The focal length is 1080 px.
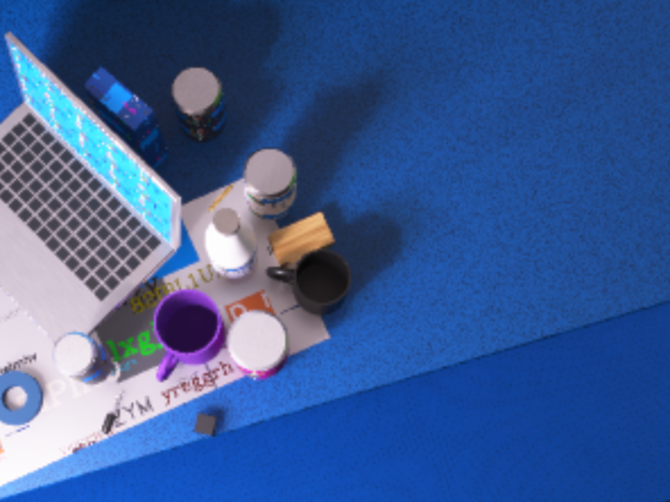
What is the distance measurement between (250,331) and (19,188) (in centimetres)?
39.0

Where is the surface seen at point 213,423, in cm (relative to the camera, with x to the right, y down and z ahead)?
(-15.3, 21.9, 135.9)

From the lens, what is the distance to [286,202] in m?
1.375

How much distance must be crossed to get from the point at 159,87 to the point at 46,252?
278 millimetres

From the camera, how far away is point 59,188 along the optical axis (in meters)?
1.422

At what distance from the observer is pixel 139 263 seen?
1.406 meters

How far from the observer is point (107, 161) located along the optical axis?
1342 mm

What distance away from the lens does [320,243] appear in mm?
1410

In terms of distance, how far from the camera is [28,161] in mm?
1428

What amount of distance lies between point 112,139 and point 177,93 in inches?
5.14

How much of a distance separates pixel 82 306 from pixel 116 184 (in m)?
0.167

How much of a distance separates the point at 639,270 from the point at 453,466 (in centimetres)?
74.4

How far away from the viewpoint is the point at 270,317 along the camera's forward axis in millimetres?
1302

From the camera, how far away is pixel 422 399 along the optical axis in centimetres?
209.0

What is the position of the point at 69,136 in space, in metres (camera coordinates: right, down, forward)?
(-0.352, -0.152, 1.399)

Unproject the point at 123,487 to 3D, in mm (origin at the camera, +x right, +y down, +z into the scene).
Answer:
(-402, 450, 2028)

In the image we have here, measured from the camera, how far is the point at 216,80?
4.432 ft
